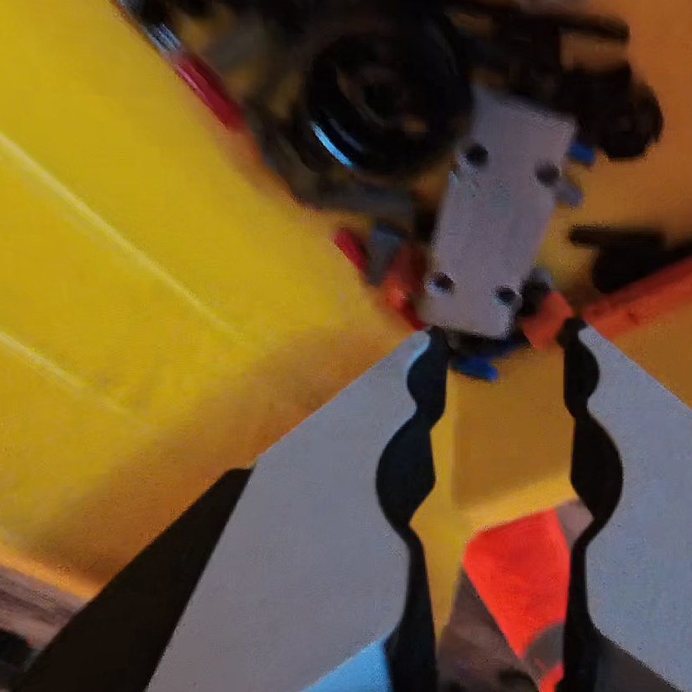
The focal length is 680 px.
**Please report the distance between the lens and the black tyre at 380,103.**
14.4 cm

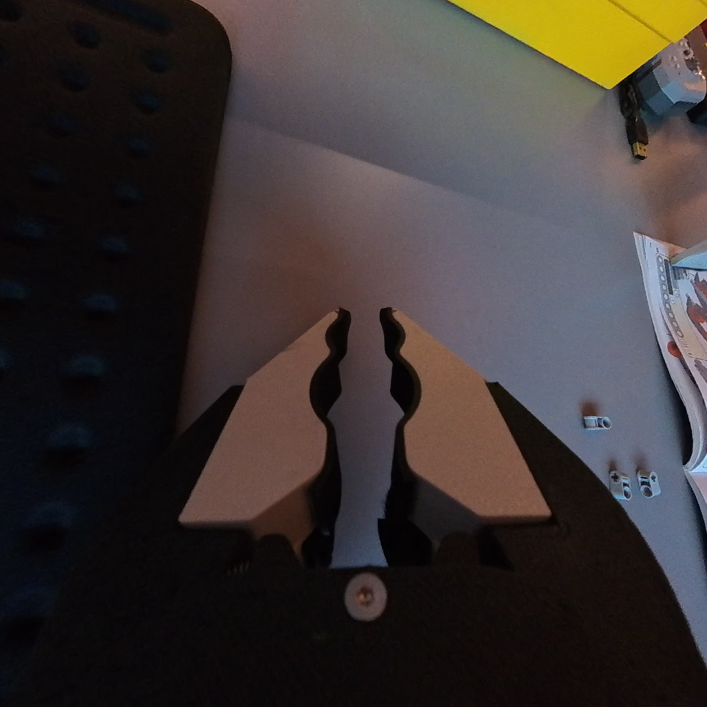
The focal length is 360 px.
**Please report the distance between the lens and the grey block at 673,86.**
30.3 cm

